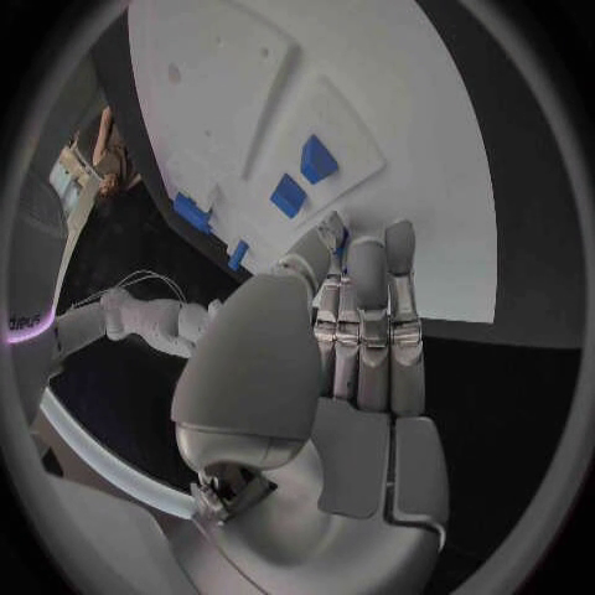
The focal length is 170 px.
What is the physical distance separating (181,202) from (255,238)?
13.3 centimetres

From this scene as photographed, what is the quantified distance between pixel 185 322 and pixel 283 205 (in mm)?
363

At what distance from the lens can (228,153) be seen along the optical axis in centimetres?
11.6

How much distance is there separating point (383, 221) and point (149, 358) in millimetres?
1252

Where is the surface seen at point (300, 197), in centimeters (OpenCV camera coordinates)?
(0.1, -5.8, 11.3)

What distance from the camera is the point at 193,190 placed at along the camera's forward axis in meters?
0.184

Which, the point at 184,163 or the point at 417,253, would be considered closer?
the point at 417,253

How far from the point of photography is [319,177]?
81mm

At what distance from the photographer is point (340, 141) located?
0.074 metres

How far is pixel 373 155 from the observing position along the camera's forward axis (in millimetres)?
71

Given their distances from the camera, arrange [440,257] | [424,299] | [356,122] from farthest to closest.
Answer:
[424,299], [440,257], [356,122]

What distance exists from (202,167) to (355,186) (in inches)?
6.28

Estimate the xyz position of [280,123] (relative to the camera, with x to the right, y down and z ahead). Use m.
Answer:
(-0.012, -0.090, 0.086)

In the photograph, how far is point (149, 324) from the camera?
1.058ft

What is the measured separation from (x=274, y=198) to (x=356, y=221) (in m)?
0.064

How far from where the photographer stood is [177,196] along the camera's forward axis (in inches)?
8.15

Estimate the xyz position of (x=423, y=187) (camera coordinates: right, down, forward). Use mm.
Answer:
(72, -51, 73)

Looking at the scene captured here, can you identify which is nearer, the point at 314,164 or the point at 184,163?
the point at 314,164

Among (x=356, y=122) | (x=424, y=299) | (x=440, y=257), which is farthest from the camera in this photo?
(x=424, y=299)

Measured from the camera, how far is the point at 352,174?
86mm

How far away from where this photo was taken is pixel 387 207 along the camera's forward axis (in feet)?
0.324

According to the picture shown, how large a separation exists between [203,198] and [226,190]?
36 millimetres

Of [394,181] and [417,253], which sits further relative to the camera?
[417,253]
